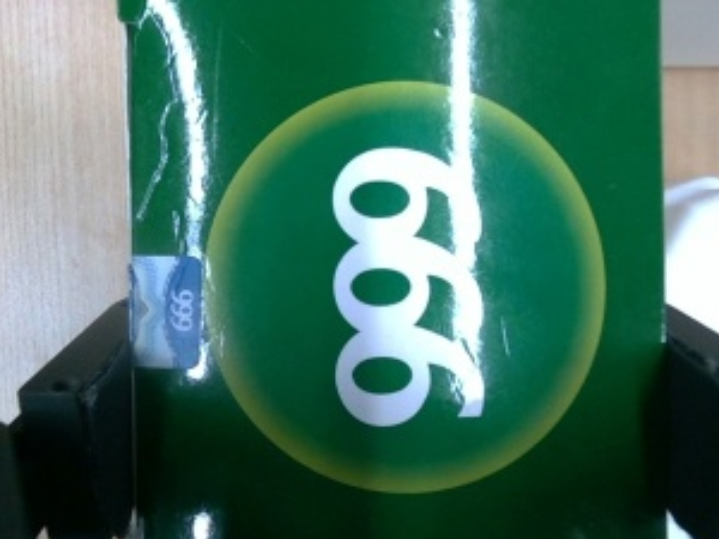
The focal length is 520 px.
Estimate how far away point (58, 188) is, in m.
0.170
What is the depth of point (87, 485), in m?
0.067
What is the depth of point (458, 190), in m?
0.077
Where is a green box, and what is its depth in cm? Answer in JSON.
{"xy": [396, 269], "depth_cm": 7.7}
